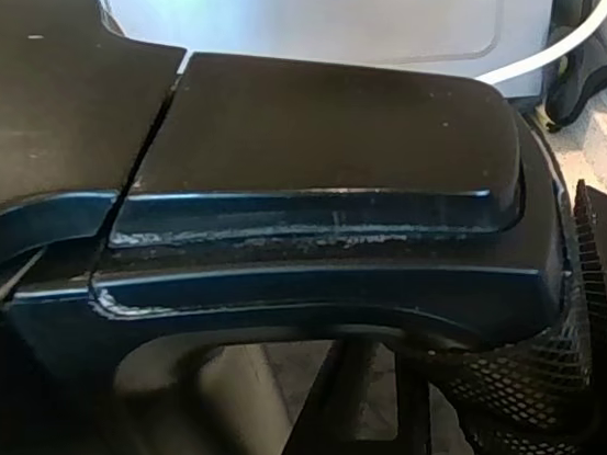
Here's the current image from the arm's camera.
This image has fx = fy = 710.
Question: What's the front-to-back distance from point 411,295 to point 462,57, relative to the camera? Tell me briefly.
Answer: Around 455 millimeters, I think.

Question: So how far away from us is point 117,321 in this picture? Tell me briefly.
Answer: Somewhere near 82 millimeters.

Question: How far does point 462,57 sit from point 256,242? Tell me briefly.
Answer: Best guess: 491 millimeters.

Question: Tell me the distance from the viewpoint to point 160,286. Answer in a sentence.
Answer: The depth is 81 millimeters.

Question: I need the actual distance from point 117,321 to point 363,156, not the on-screen one. Tell me briefly.
Answer: Estimated: 34 millimeters.

